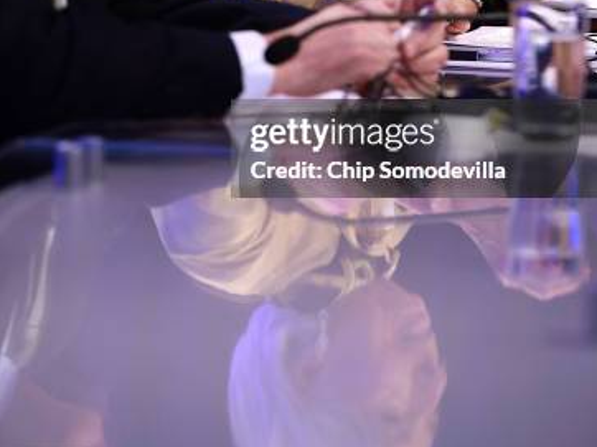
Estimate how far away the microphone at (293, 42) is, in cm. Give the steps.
Opposite edges: (265, 56), (507, 14)
Physical size parallel to the image plane: about 20.7 cm
Size in pixels = sqrt((507 - 265)^2 + (56 - 14)^2) = 246 px
Focal length: about 6320 px
Depth = focal length * physical size / size in pixels = 6320 * 20.7 / 246 = 531.8 cm
